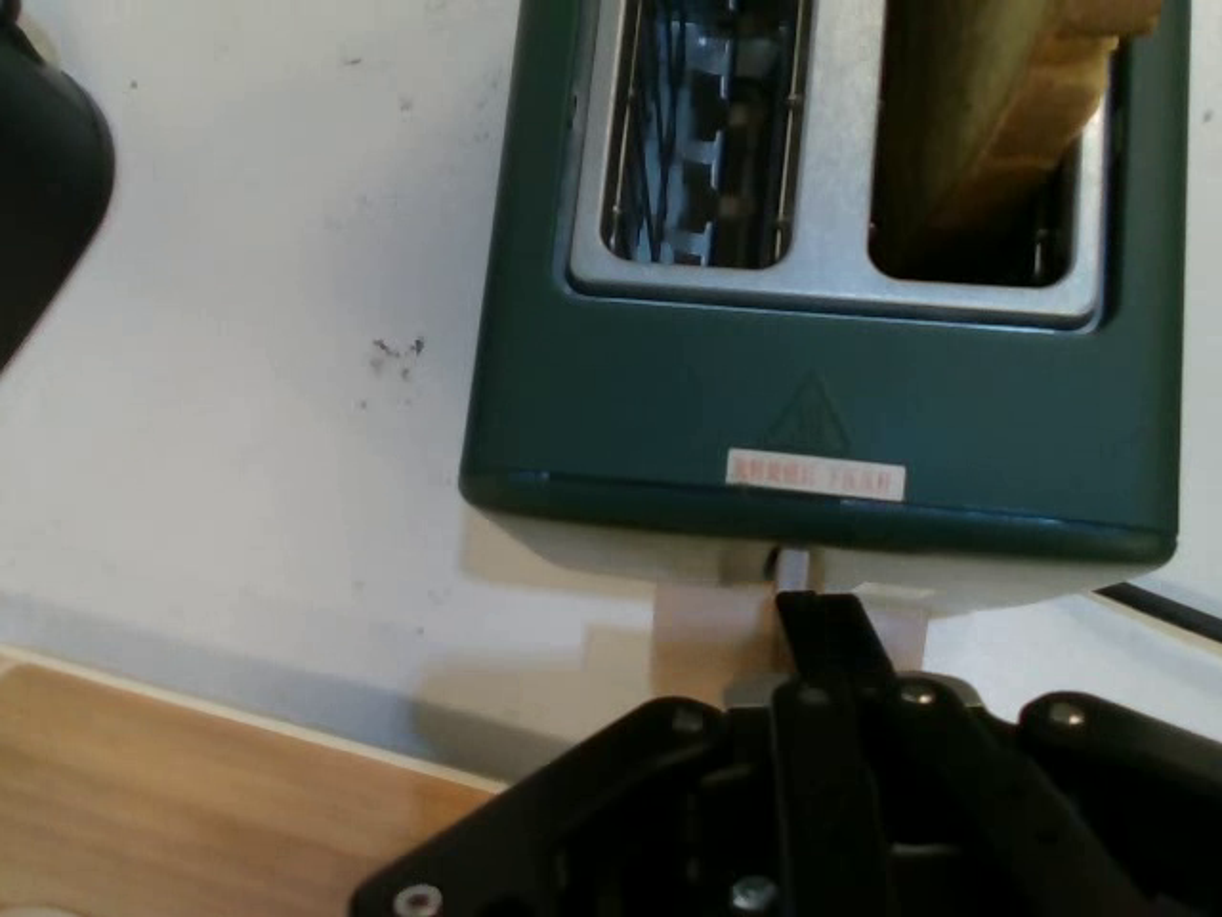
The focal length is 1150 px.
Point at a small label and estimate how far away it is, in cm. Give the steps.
Pixel: (753, 469)
Endpoints: (729, 466), (905, 484)
Size in pixels = sqrt((905 - 729)^2 + (484 - 466)^2) = 177 px
True size: about 3.0 cm
Distance from the camera = focal length * true size / size in pixels = 1150 * 3.0 / 177 = 19.5 cm
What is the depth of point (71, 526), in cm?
38.1
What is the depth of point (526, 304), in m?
0.21
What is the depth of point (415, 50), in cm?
40.4
